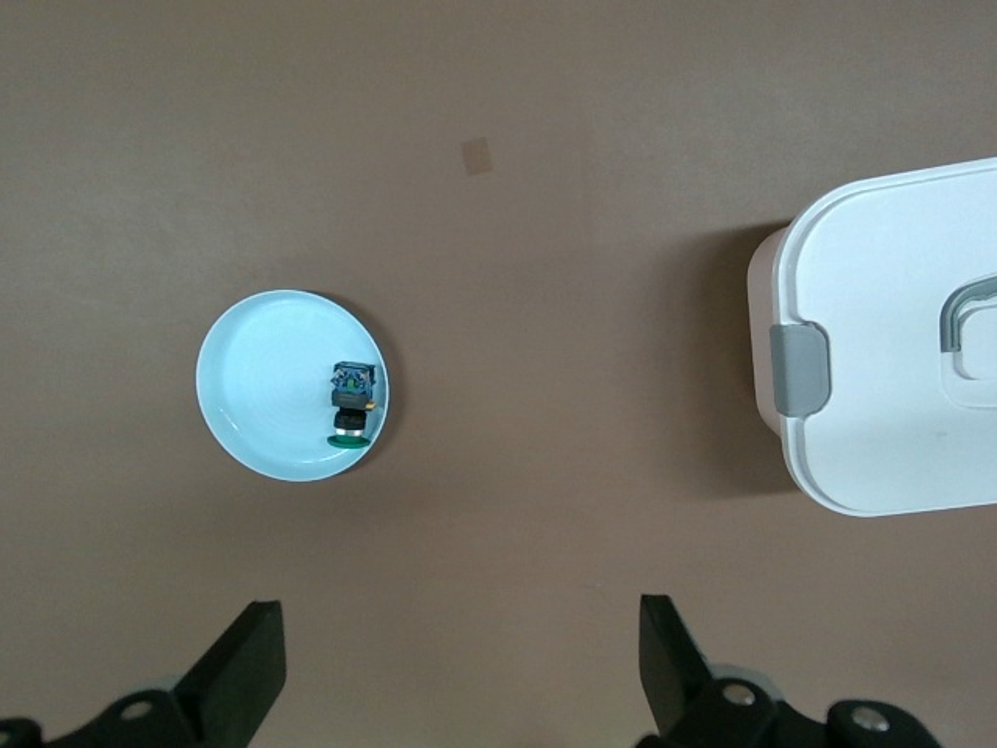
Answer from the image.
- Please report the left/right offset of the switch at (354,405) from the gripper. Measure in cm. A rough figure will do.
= 13 to the left
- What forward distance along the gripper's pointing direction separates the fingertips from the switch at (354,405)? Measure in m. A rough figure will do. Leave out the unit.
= 0.39
